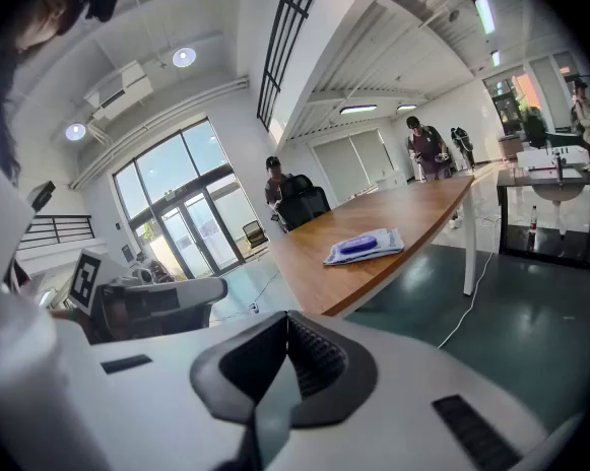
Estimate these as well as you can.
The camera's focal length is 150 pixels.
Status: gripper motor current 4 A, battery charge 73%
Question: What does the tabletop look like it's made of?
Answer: The tabletop seems to be made of wood.

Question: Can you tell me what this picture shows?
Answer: A wide-angle view past a dark gripper shows a bright, high-ceilinged room with a wooden table holding a folded cloth and a purple item, and several people in the background.

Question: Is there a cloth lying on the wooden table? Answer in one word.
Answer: Yes

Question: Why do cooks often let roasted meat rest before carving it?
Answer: Resting lets the juices settle back into the meat so less runs out when it is cut.

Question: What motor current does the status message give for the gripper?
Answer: The gripper motor current is 4 A.

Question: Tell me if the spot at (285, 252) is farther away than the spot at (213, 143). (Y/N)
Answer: N

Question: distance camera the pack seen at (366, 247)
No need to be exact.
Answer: 0.4 meters

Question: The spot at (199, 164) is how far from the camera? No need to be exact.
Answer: 3.7 meters

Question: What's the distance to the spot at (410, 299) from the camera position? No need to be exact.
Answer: 1.0 meters

